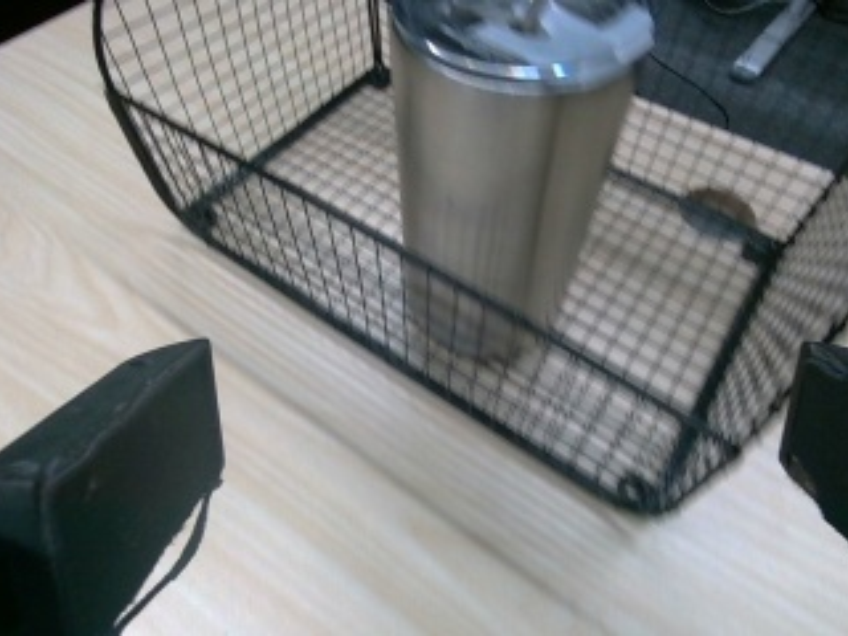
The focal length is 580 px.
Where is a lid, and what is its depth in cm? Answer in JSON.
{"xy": [563, 46], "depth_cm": 19.2}
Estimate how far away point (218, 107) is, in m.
0.431
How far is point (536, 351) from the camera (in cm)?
31.6
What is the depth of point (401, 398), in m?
0.300
